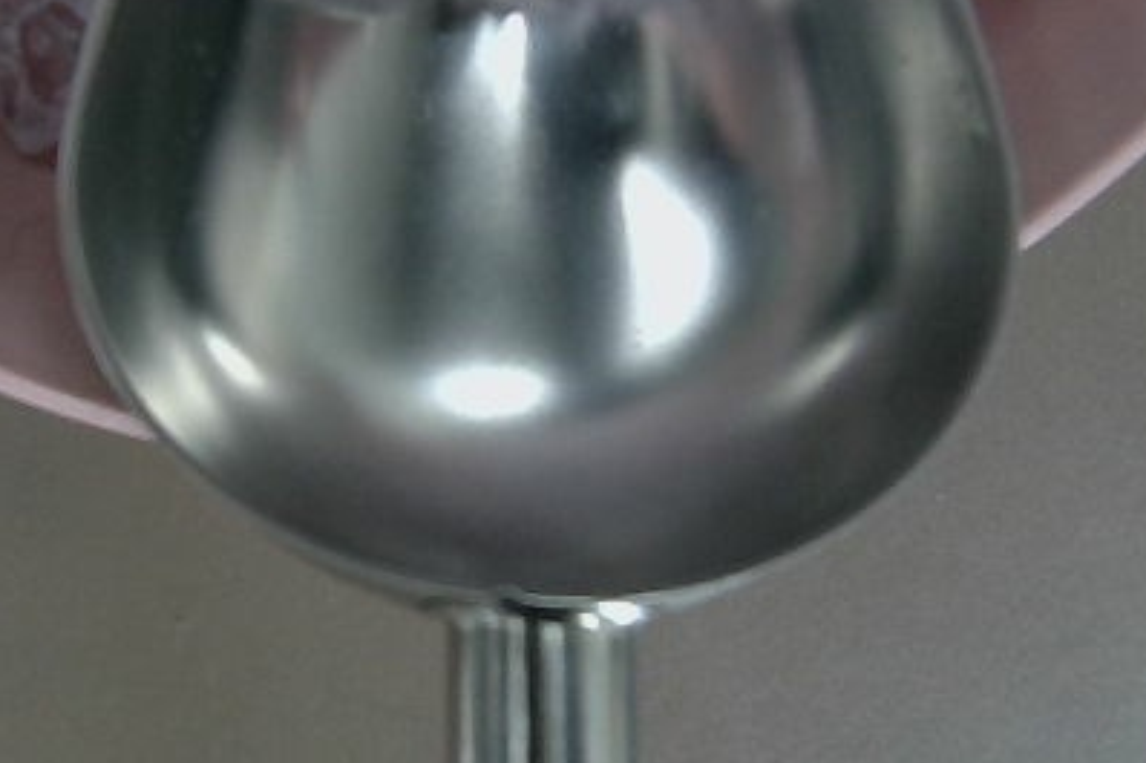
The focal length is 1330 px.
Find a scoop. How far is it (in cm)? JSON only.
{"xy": [551, 263], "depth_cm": 13.9}
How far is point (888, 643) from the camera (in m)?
0.278
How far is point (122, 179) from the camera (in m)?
0.140
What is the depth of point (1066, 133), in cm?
15.9
